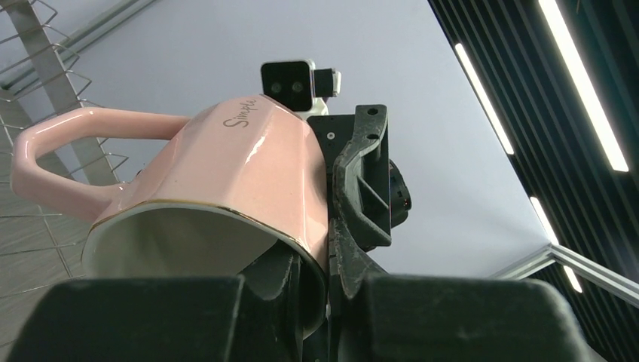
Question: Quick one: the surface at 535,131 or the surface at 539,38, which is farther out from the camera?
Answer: The surface at 535,131.

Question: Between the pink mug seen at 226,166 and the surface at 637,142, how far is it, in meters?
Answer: 2.597 m.

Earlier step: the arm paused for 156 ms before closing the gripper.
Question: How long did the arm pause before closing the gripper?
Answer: The arm paused for 156 ms before closing the gripper.

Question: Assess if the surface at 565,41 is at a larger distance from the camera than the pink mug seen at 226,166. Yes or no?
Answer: Yes.

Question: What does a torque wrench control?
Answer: How tightly a fastener is turned

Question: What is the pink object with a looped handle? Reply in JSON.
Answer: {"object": "mug"}

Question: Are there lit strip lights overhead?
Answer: Yes, there are lit strip lights on the dark slatted ceiling.

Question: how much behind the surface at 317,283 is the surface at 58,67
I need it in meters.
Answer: 0.216 m.

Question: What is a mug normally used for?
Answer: A mug is normally used for holding and drinking beverages such as coffee or tea.

